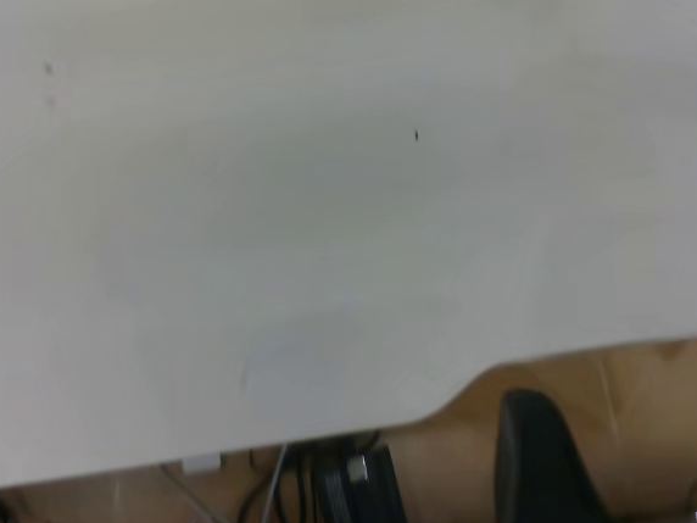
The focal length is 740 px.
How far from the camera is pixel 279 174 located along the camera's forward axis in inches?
16.65

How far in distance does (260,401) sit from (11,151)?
200 millimetres

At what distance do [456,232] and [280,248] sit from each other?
3.85 inches

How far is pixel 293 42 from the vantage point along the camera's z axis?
0.441 metres

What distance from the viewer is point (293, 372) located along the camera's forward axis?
1.303ft

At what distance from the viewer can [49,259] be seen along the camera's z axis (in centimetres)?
41.2

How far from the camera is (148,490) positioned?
0.749 m

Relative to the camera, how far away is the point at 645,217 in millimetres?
416

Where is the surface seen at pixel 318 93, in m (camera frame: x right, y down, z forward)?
(-0.017, -0.097, 0.434)

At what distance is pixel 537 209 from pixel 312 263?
0.425 feet

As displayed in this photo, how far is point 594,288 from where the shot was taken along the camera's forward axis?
0.407 meters

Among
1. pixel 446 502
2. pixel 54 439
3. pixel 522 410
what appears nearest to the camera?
pixel 522 410

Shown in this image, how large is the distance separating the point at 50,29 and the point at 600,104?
1.054 feet

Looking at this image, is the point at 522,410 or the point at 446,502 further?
the point at 446,502

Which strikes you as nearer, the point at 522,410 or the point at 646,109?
the point at 522,410

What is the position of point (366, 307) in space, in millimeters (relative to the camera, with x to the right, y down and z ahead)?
(10, 25, 405)

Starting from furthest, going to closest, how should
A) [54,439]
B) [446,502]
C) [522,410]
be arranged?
1. [446,502]
2. [54,439]
3. [522,410]

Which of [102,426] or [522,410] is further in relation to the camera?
[102,426]

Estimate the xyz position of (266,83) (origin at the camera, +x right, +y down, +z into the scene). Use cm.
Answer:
(-4.8, -10.3, 43.5)

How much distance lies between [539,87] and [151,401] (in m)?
0.279

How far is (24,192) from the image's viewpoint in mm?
421

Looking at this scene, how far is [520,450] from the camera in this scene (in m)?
0.104

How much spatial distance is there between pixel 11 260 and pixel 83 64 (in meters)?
0.121
